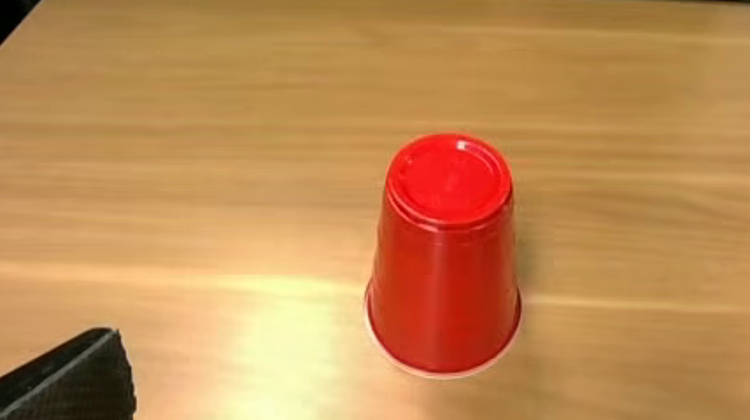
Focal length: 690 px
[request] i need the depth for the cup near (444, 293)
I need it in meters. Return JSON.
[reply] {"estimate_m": 0.347}
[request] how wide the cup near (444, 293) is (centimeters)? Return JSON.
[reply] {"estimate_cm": 7.2}
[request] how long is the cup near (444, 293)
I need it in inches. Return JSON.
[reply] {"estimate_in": 5.3}
